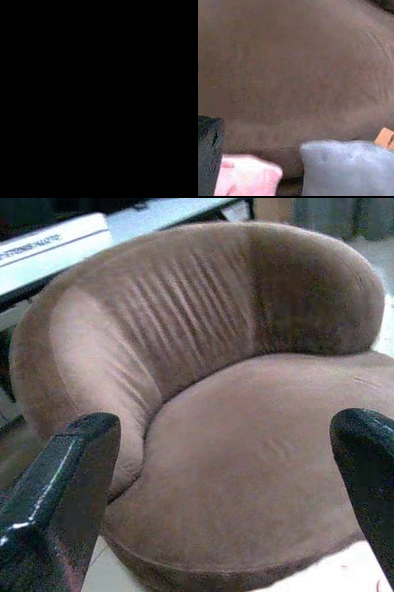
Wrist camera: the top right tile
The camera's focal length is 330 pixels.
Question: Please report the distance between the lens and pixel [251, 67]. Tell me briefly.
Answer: Pixel [251, 67] appears at a camera distance of 57.6cm.

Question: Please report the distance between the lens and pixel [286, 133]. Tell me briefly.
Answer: Pixel [286, 133] appears at a camera distance of 52.6cm.

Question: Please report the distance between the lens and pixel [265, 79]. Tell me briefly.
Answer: Pixel [265, 79] appears at a camera distance of 56.5cm.

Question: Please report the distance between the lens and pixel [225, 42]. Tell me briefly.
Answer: Pixel [225, 42] appears at a camera distance of 60.8cm.

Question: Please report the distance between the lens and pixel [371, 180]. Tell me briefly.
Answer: Pixel [371, 180] appears at a camera distance of 50.0cm.

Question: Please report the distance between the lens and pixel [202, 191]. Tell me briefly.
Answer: Pixel [202, 191] appears at a camera distance of 8.5cm.

